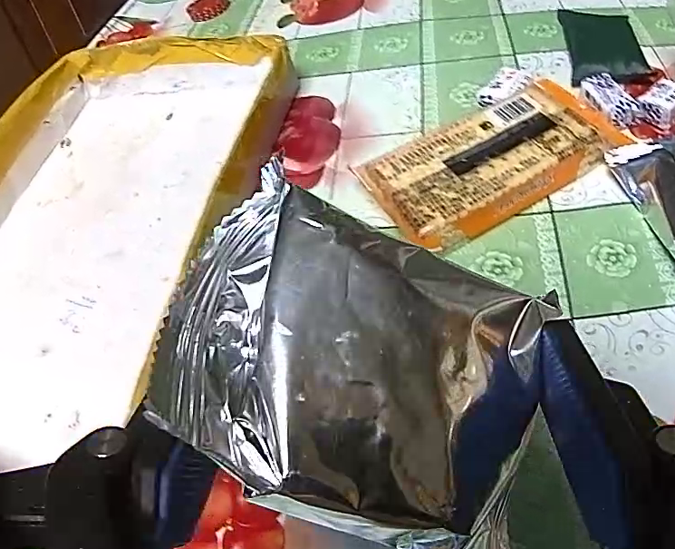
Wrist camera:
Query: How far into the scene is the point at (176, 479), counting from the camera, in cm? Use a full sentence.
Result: The point at (176, 479) lies at roughly 8 cm from the camera.
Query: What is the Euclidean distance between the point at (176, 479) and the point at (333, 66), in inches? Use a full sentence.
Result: Going straight from the point at (176, 479) to the point at (333, 66) covers 13 in.
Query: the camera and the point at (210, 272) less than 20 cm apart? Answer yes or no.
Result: yes
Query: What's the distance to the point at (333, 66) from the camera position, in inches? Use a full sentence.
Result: From the lens, the point at (333, 66) is about 14 in away.
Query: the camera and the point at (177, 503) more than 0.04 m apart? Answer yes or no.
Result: yes
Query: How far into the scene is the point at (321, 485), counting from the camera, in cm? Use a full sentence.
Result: Relative to the camera, the point at (321, 485) sits at a depth of 9 cm.
